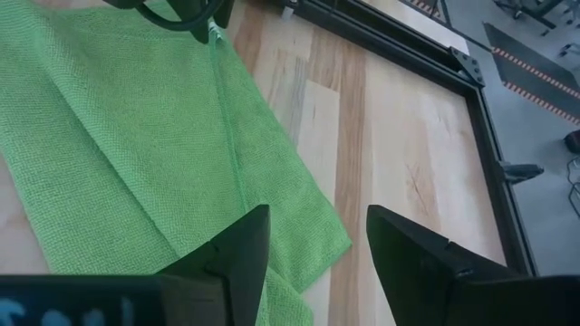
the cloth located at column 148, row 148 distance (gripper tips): 16.8 cm
